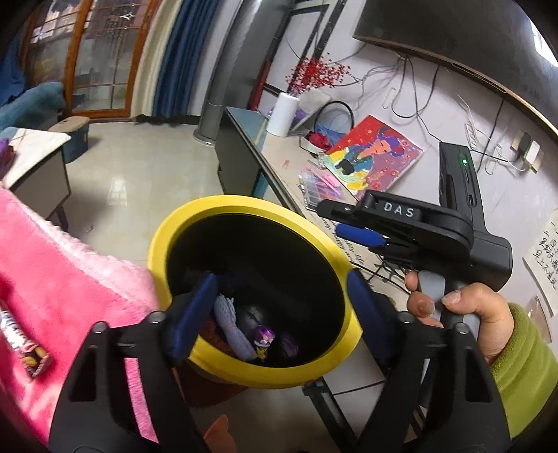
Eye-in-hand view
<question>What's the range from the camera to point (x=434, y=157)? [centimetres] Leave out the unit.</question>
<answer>54.5</answer>
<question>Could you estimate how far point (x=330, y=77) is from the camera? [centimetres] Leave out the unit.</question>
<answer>73.3</answer>
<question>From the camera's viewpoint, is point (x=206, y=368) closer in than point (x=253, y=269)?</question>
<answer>yep</answer>
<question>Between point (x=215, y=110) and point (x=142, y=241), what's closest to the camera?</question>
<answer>point (x=142, y=241)</answer>
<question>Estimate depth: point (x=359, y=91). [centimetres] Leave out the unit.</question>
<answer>77.7</answer>
